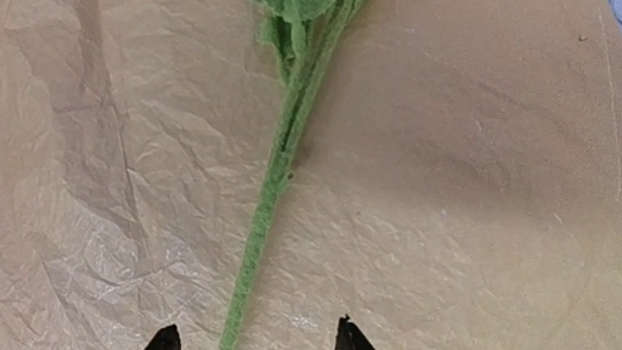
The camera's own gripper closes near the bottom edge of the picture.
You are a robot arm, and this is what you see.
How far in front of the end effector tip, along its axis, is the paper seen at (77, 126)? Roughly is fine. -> approx. 13 centimetres
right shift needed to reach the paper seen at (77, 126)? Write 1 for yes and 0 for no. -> 0
